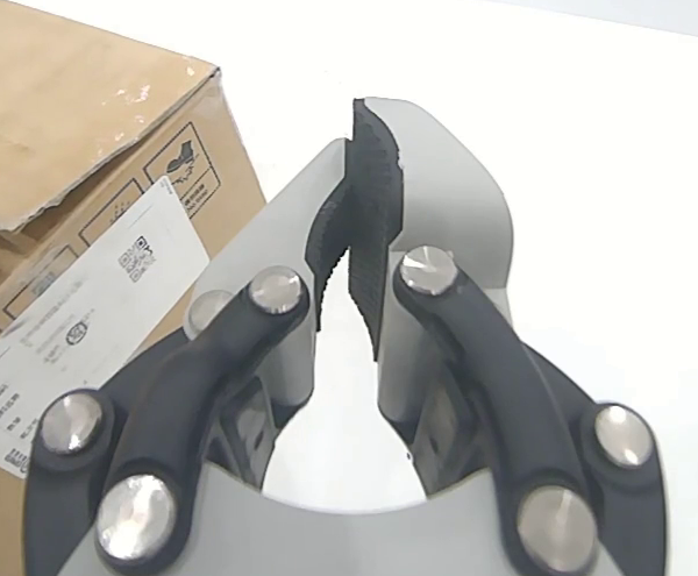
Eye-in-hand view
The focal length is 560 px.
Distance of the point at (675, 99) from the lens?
approximately 0.42 m

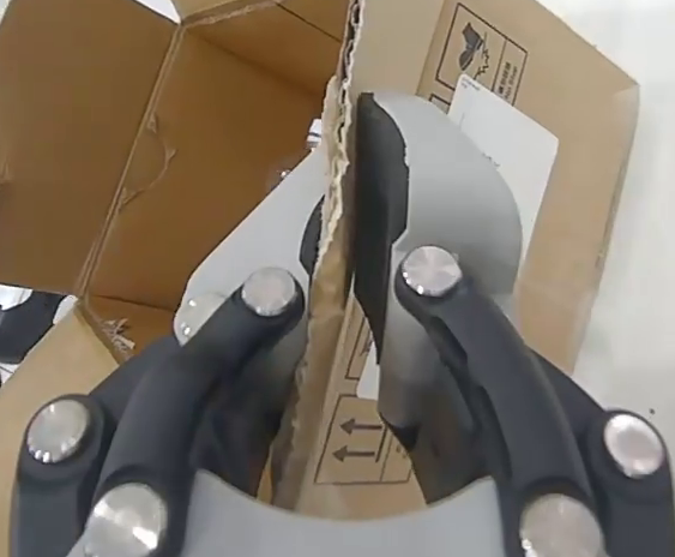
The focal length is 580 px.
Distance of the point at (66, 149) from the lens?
approximately 0.40 m

